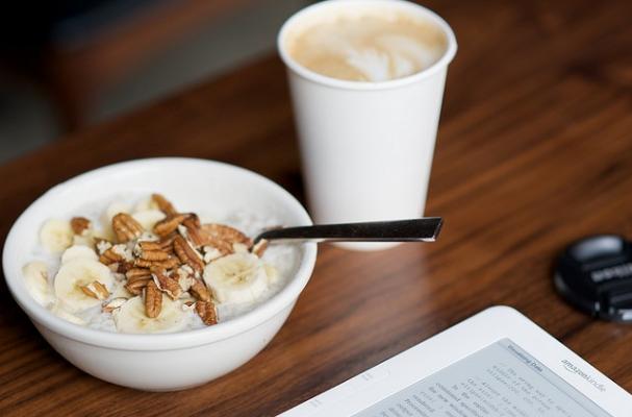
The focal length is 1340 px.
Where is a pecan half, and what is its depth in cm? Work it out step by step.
Location: (188, 254)
Edges: (175, 238), (202, 270)
Size in pixels = √((202 − 175)² + (270 − 238)²) = 42 px
Actual size ≈ 2.0 cm
Distance = focal length × actual size / size in pixels = 1340 × 2.0 / 42 = 63.8 cm
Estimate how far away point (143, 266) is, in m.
0.64
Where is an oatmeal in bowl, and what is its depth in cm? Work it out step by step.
Location: (159, 268)
Edges: (6, 277), (312, 262)
Size in pixels = √((312 − 6)² + (277 − 262)²) = 306 px
Actual size ≈ 14.6 cm
Distance = focal length × actual size / size in pixels = 1340 × 14.6 / 306 = 63.9 cm
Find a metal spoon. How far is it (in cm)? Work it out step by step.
Location: (360, 231)
Edges: (254, 240), (439, 227)
Size in pixels = √((439 − 254)² + (240 − 227)²) = 185 px
Actual size ≈ 8.9 cm
Distance = focal length × actual size / size in pixels = 1340 × 8.9 / 185 = 64.5 cm
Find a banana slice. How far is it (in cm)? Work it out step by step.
Location: (148, 324)
Edges: (112, 316), (188, 317)
Size in pixels = √((188 − 112)² + (317 − 316)²) = 76 px
Actual size ≈ 3.5 cm
Distance = focal length × actual size / size in pixels = 1340 × 3.5 / 76 = 61.7 cm
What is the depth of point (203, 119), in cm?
82.5
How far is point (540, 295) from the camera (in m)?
0.68
